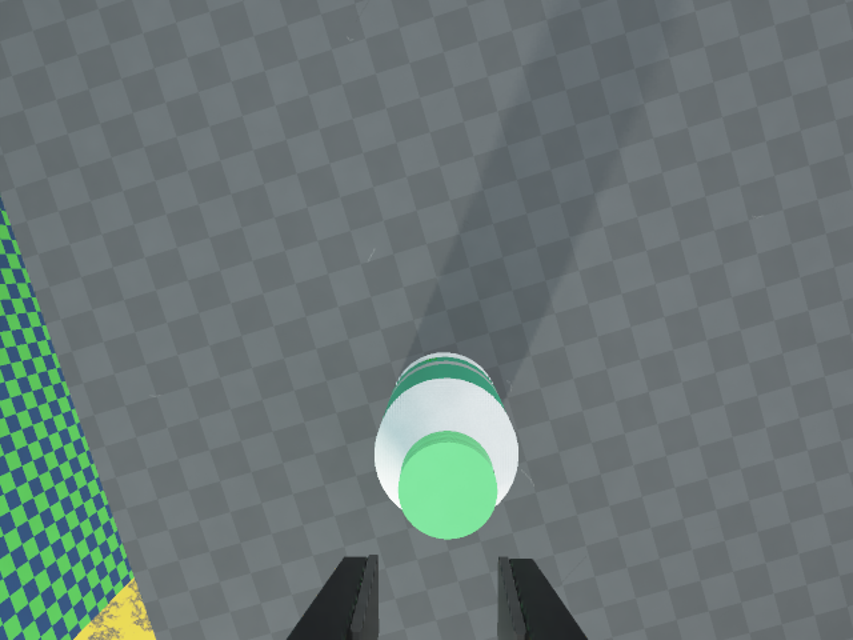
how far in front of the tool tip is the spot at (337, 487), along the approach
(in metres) About 0.176 m
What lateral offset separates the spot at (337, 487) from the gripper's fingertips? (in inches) 2.0 in left
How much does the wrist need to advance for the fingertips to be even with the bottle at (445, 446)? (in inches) About 2.3 in
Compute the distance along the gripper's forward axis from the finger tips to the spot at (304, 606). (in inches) About 7.0 in
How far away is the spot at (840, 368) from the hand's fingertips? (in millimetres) About 261 mm
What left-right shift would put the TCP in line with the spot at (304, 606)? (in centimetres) 6.8 cm left
